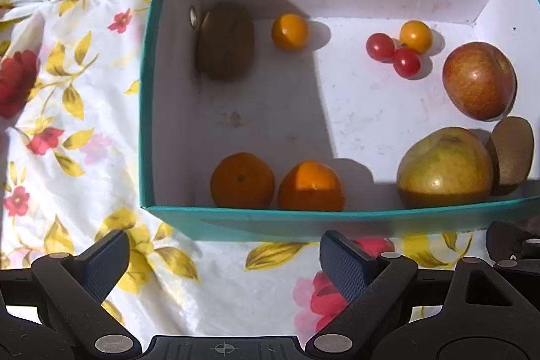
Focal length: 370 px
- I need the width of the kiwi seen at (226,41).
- 5 centimeters.
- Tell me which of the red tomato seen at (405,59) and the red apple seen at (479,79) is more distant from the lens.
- The red tomato.
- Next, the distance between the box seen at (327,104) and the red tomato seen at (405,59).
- 8 centimeters.
